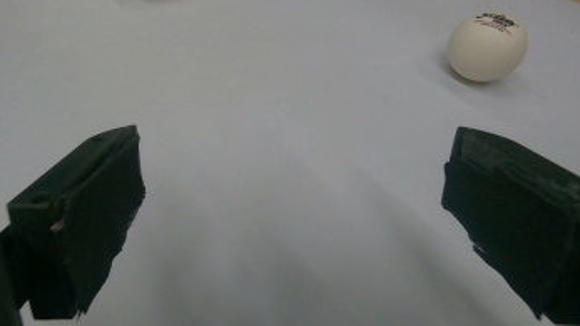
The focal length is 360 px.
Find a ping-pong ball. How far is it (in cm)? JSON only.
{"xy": [488, 42], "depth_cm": 19.5}
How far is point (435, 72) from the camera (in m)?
0.225
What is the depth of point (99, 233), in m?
0.071
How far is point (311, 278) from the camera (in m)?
0.130
